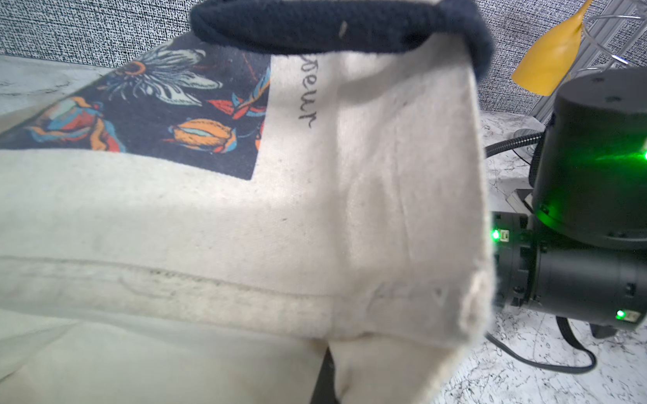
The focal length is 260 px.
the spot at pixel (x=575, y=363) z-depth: 23.6 cm
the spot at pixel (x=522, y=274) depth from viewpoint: 13.8 cm
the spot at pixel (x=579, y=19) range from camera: 42.0 cm
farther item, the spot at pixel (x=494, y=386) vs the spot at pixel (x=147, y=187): the spot at pixel (x=494, y=386)
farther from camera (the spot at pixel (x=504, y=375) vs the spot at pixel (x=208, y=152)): the spot at pixel (x=504, y=375)
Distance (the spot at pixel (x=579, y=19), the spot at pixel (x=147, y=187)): 64.9 cm
